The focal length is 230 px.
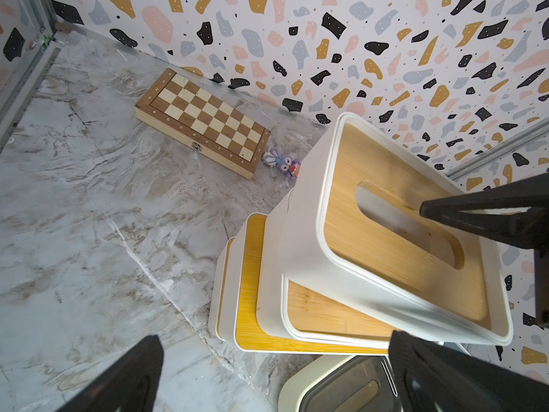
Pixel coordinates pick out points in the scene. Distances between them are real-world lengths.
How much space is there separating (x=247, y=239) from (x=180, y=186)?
24.7 centimetres

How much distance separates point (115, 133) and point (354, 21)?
0.494 m

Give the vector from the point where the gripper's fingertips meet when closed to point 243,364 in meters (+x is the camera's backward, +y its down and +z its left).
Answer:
(-0.267, 0.183, 0.050)

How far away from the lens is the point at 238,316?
0.206 metres

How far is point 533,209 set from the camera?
0.141m

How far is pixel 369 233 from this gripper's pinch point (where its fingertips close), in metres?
0.092

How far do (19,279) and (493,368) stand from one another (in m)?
0.458

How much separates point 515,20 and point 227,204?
64.9cm

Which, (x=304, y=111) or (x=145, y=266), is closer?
(x=145, y=266)

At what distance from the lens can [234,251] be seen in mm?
282

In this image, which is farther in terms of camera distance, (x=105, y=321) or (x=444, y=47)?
(x=444, y=47)

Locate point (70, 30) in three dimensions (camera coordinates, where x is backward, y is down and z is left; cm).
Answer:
(-47.0, -32.1, 39.8)

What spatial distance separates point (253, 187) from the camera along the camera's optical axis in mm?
490

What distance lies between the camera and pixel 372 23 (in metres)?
0.468

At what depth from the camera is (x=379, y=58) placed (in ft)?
1.721

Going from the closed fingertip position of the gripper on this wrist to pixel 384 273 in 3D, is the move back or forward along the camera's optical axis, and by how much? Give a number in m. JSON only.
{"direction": "forward", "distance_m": 0.052}

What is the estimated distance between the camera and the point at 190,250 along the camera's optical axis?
1.292ft

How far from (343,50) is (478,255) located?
48.0cm

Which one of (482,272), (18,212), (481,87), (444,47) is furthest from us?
(481,87)

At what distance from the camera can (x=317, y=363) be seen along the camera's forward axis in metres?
0.371

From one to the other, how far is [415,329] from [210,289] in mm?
304

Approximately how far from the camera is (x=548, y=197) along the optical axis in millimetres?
123

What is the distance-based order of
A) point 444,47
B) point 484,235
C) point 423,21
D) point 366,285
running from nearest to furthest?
point 366,285 → point 484,235 → point 423,21 → point 444,47

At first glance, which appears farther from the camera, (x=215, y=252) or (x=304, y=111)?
(x=304, y=111)

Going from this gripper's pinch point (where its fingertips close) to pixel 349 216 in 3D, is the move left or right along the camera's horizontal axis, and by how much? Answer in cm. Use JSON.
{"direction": "right", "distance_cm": 4.8}

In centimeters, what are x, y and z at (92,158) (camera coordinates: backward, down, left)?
(-38.8, -7.3, 30.0)

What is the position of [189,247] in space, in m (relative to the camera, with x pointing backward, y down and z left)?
(-0.395, 0.067, 0.146)
